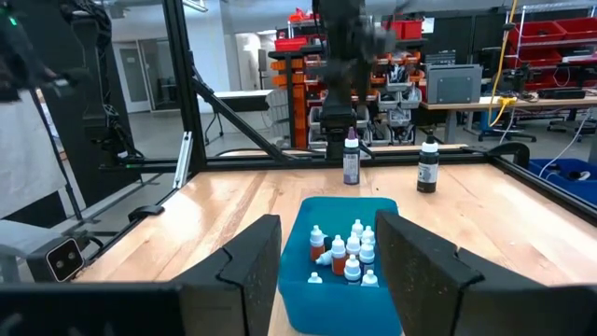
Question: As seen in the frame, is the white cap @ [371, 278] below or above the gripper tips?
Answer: below

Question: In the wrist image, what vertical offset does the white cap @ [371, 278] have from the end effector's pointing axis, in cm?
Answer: down 18.1 cm

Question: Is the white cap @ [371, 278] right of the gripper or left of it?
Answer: right

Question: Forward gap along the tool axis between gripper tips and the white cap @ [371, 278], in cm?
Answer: approximately 18.2 cm

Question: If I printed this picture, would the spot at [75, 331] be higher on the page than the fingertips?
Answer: no

